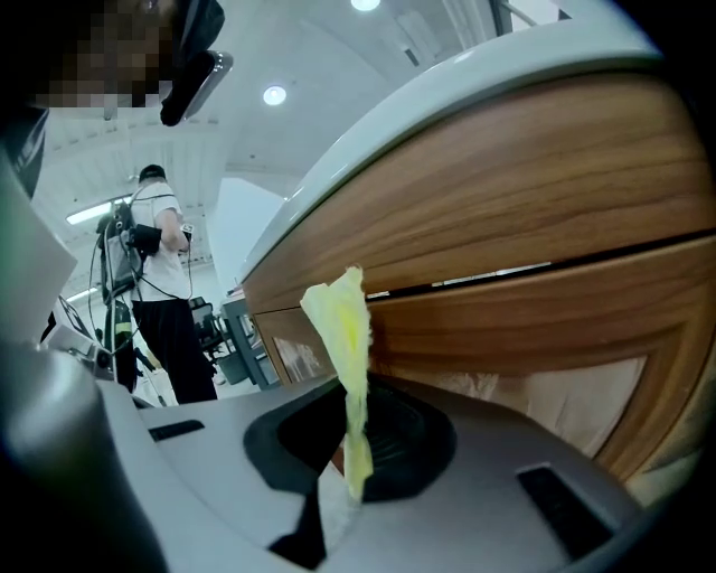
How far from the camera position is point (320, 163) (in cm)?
9.5

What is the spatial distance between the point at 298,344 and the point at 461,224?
0.221 meters

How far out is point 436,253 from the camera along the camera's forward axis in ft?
0.239

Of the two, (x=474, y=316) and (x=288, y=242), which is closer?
(x=474, y=316)

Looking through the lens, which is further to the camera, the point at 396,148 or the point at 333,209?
the point at 333,209

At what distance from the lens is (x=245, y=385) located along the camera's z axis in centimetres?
142.3

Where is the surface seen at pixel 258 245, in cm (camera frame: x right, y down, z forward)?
(-12.8, -5.8, 19.9)

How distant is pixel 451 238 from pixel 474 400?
0.383ft

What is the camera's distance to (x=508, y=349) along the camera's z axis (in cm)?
6.1

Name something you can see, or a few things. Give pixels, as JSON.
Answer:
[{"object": "person", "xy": [157, 290]}, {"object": "cloth", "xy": [341, 325]}]

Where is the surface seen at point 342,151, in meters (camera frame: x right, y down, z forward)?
(-0.008, -0.080, 0.081)

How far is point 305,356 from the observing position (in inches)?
8.40

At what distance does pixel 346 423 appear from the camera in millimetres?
91

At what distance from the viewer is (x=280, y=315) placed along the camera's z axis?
22.3 centimetres

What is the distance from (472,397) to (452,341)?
0.200ft

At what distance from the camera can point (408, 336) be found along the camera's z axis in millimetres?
97

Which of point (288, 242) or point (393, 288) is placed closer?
point (393, 288)

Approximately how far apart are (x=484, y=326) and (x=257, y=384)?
1.243 meters
